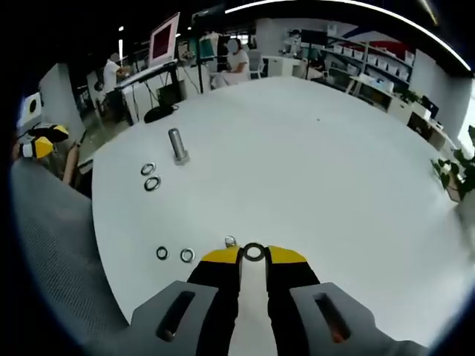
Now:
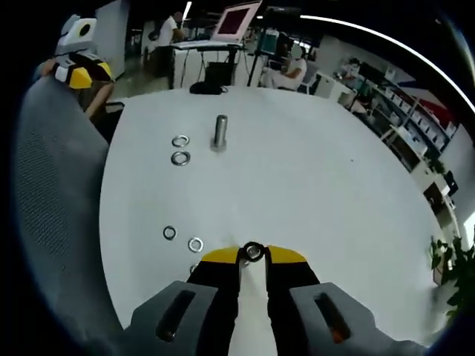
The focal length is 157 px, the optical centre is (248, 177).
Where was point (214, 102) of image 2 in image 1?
[168, 122]
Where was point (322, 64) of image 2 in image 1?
[264, 48]
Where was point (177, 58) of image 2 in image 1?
[127, 97]
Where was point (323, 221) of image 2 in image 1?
[308, 185]
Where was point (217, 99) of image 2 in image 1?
[171, 118]
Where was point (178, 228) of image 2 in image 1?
[168, 246]
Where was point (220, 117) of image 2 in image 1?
[171, 131]
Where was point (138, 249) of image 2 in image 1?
[141, 278]
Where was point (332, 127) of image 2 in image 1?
[289, 98]
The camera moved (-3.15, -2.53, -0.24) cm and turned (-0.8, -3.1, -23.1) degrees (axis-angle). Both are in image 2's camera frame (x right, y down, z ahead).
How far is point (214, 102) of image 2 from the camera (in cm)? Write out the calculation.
Match in image 1: (168, 122)
Lens distortion: too large to triangulate
Depth by eye ≈ 42.5 cm
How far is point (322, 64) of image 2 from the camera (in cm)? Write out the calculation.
Match in image 1: (264, 48)
Lens distortion: too large to triangulate
Depth by eye ≈ 391.2 cm
